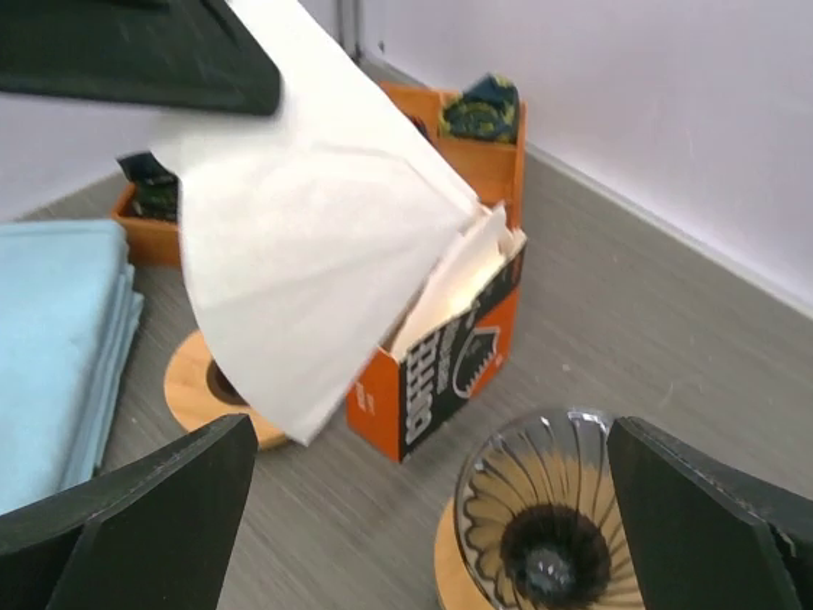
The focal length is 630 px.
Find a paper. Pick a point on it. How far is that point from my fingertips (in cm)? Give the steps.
Where the fingertips would meet: pixel (426, 430), depth ≈ 14.9 cm
Paper: pixel (326, 203), depth ≈ 18.9 cm
Forward = object depth − fingertip depth = 18.9 − 14.9 = 4.0 cm
Right of the fingertips ≈ -3.1 cm
Down from the fingertips ≈ -6.4 cm
Distance = √(forward² + right² + down²) = √(4.0² + (-3.1)² + (-6.4)²) = 8.2 cm
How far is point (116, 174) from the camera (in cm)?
62.6
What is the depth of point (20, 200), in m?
0.63
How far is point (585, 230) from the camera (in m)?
0.62
